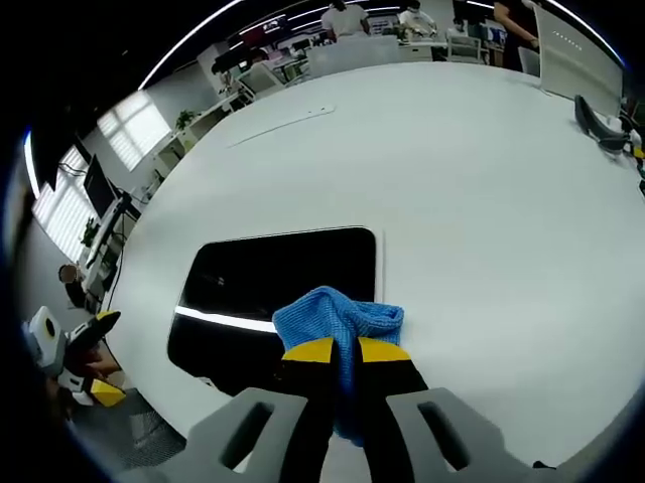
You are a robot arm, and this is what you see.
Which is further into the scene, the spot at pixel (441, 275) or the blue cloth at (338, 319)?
The spot at pixel (441, 275)

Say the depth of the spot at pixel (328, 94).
Roughly 510 mm

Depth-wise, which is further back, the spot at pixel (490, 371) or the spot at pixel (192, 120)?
The spot at pixel (192, 120)

